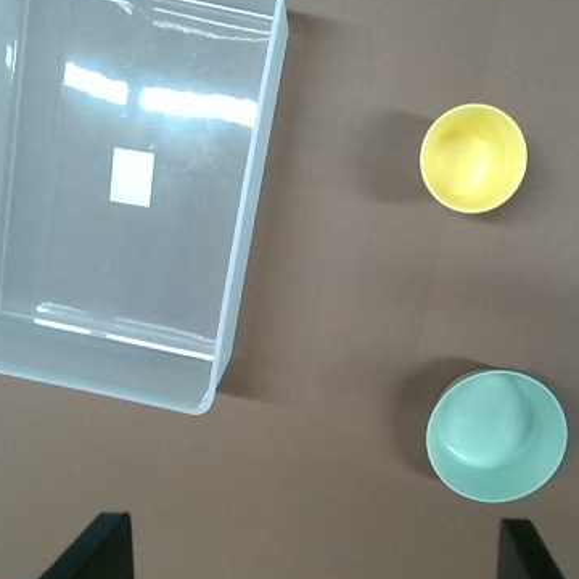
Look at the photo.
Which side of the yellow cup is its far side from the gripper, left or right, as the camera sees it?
Right.
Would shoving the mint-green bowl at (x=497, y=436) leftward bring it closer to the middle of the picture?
Yes.
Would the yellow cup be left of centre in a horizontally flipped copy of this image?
Yes.
